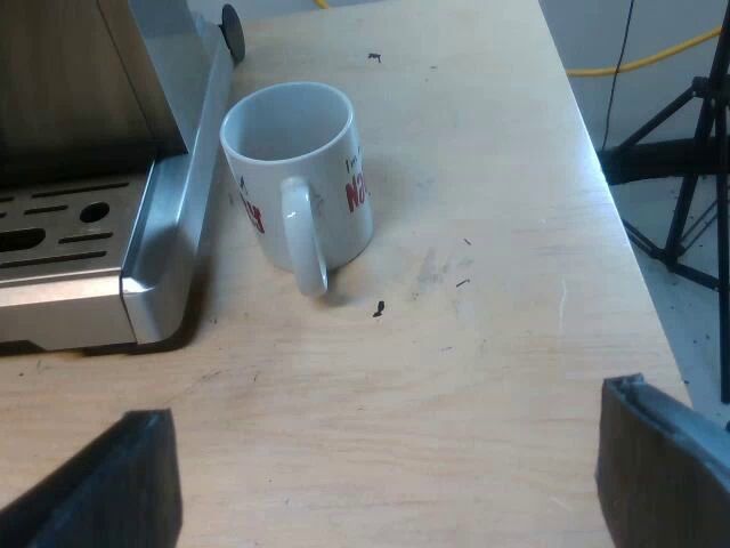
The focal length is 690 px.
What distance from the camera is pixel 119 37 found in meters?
0.426

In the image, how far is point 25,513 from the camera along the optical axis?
7.5cm

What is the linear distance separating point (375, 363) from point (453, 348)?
47 millimetres

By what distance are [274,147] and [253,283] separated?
3.60 inches

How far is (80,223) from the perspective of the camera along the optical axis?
1.444 ft

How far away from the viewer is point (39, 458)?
0.396 meters

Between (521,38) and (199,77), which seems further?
(521,38)

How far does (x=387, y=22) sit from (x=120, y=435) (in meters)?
0.649

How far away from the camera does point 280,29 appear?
0.696 m

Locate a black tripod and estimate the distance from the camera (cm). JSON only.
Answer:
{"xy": [650, 166], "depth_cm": 158.8}

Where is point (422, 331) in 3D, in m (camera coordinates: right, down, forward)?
(0.029, 0.027, 0.423)

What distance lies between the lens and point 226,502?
1.194 feet

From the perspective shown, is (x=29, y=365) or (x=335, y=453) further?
(x=29, y=365)

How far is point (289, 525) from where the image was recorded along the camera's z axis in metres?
0.351

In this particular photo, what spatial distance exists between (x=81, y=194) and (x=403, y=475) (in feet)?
0.912

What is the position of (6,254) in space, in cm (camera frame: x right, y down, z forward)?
(-22.6, -2.0, 43.0)

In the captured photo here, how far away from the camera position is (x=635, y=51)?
4.398 ft

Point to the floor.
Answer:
(667,314)
